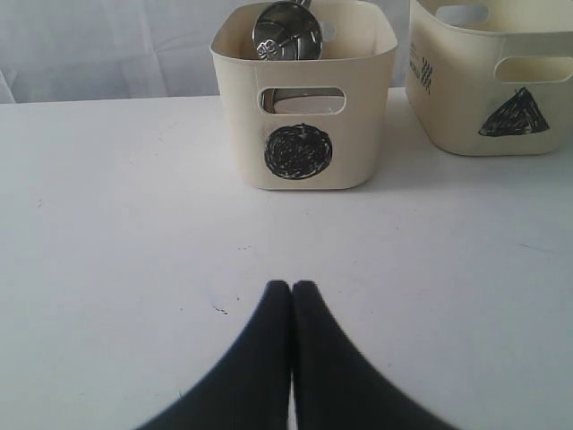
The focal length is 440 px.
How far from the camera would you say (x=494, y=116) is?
0.471m

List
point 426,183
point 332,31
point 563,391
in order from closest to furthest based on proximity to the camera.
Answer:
point 563,391 → point 426,183 → point 332,31

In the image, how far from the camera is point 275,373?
2.94 inches

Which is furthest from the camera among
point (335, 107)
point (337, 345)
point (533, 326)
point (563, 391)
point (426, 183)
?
point (426, 183)

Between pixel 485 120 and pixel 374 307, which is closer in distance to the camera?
pixel 374 307

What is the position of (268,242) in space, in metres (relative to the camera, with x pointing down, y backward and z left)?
(0.043, -0.403, 0.016)

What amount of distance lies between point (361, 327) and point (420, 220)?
0.143 meters

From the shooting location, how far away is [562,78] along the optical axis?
46.4 centimetres

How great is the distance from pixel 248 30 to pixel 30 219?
1.058 feet

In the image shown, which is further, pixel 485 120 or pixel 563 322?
pixel 485 120

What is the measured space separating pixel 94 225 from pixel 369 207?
0.273 m

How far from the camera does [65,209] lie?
0.462m

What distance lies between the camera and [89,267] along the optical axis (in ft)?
1.266

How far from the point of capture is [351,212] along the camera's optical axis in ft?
1.428

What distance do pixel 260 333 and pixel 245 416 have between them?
0.087 feet

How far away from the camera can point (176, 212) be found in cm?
44.8

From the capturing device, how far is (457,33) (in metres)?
0.442

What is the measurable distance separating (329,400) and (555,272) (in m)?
0.362

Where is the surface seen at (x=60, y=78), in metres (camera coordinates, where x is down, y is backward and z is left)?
(-0.200, -0.763, 0.385)

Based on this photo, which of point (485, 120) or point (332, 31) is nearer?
point (485, 120)

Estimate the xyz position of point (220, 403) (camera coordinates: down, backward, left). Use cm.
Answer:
(3.0, -6.5, 0.9)

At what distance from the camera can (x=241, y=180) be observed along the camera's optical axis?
0.493 meters

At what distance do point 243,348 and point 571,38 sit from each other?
460 mm
